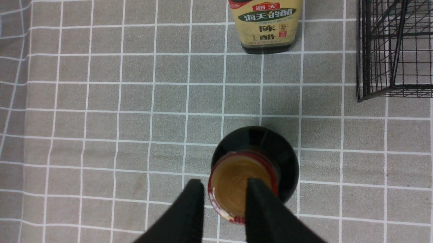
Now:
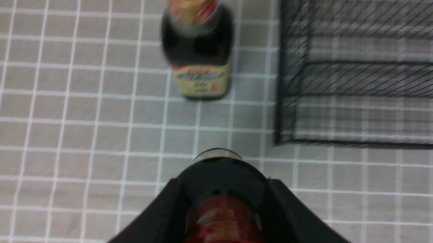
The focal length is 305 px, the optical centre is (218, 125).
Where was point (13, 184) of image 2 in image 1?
[78, 146]
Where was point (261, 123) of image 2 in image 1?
[340, 75]
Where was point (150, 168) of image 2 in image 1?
[212, 129]
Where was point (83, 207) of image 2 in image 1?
[146, 168]
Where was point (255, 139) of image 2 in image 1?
[333, 95]
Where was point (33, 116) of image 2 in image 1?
[91, 80]
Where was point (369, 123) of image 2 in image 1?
out of view
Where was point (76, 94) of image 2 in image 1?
[130, 54]
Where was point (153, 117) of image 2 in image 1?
[212, 74]
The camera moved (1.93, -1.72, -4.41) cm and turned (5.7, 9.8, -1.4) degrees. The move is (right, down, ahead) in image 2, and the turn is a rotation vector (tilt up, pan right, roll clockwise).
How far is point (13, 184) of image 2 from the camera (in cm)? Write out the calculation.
In image 1: (78, 146)
Lens distortion: small
Without the rotation = (78, 146) rotated by (-5.7, -9.8, 1.4) degrees = (5, 176)
Disparity in x = 5 - 13 = -8 px, too small to triangulate
Estimated depth ≈ 43.1 cm
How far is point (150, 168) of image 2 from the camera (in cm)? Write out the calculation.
In image 1: (212, 129)
Lens distortion: small
Without the rotation = (212, 129) rotated by (-5.7, -9.8, 1.4) degrees = (158, 159)
Disparity in y = 159 - 168 = -9 px, too small to triangulate
Estimated depth ≈ 43.5 cm
